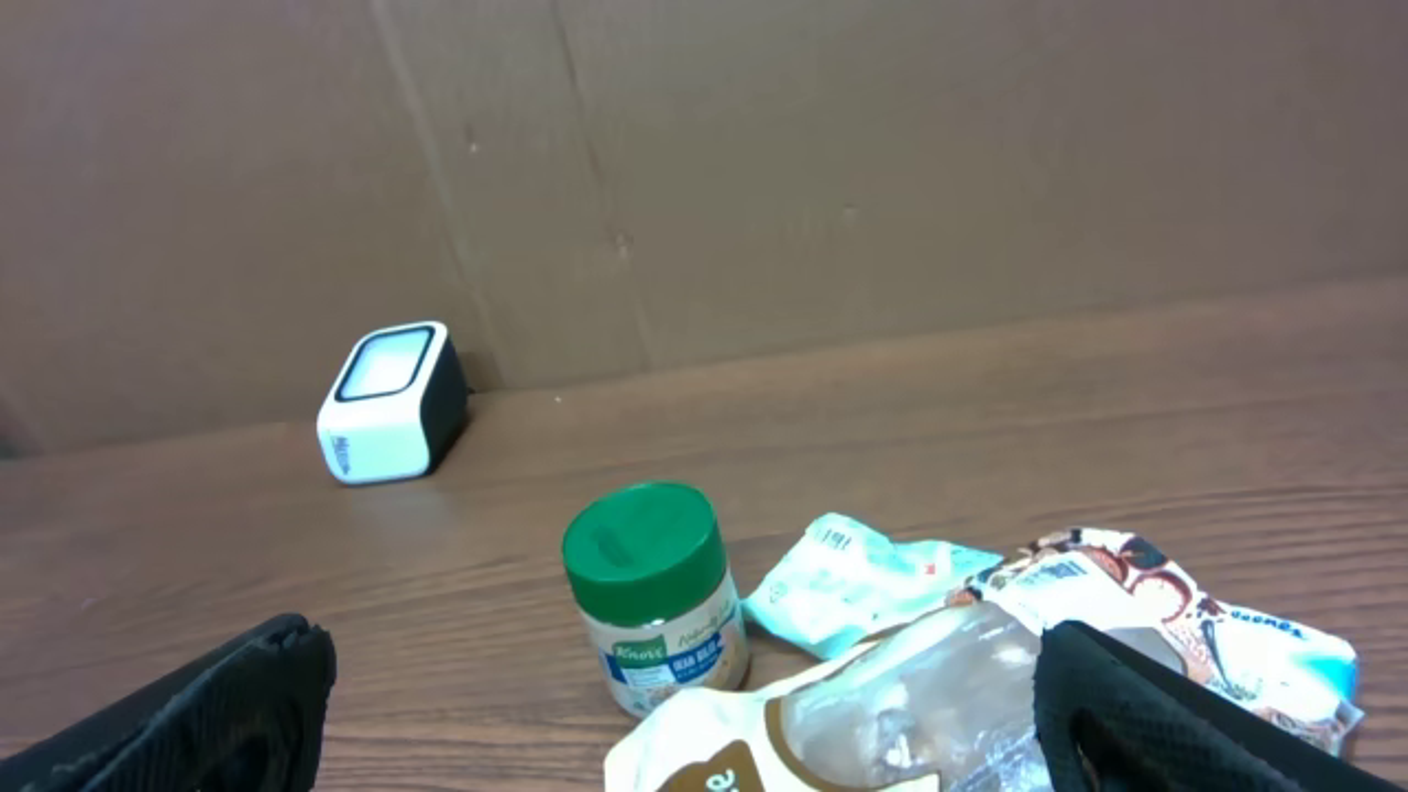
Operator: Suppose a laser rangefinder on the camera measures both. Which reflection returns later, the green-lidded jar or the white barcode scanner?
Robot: the white barcode scanner
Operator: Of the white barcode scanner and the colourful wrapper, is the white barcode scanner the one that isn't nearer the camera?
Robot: yes
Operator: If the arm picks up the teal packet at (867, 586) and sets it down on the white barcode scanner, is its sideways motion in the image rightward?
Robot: no
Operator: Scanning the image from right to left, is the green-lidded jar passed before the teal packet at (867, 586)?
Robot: no
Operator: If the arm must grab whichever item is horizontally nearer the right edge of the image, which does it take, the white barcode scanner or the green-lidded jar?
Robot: the green-lidded jar
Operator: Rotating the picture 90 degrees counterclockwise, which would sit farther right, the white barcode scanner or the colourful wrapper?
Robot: the colourful wrapper
